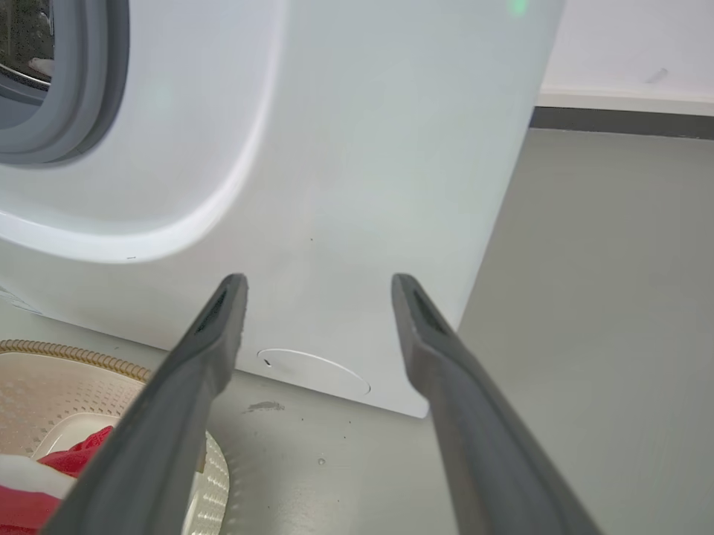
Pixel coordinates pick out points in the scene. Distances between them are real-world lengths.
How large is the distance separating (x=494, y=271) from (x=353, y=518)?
0.363 metres

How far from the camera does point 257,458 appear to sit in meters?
0.398

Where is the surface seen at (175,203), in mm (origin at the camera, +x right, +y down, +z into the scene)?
(-116, -41, 220)

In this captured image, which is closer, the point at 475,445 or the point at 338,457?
the point at 475,445

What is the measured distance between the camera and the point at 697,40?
57.1cm

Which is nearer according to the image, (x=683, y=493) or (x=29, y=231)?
(x=29, y=231)

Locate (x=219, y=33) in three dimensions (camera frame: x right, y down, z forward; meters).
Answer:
(-0.052, -0.090, 0.131)

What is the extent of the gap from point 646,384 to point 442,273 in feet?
1.302

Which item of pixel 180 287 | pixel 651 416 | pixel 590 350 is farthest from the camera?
pixel 590 350

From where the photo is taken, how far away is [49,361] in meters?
0.327

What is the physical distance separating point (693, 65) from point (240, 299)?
81.6 cm

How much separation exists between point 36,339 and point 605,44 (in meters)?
1.004

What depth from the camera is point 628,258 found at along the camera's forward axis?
54.0 centimetres

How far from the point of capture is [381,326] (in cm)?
24.9

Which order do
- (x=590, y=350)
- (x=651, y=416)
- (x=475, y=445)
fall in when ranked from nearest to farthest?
(x=475, y=445) < (x=651, y=416) < (x=590, y=350)

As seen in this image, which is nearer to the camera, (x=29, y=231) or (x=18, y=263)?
(x=29, y=231)

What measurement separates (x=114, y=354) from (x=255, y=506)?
280 millimetres

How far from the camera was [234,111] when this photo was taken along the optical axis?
0.154 m

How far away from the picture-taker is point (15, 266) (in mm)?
337

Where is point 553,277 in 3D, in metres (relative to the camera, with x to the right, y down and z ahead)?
(0.267, 0.013, 0.530)

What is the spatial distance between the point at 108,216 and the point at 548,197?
622 millimetres

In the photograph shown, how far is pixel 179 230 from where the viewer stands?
0.750 ft

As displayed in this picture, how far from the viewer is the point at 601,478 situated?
1.248ft
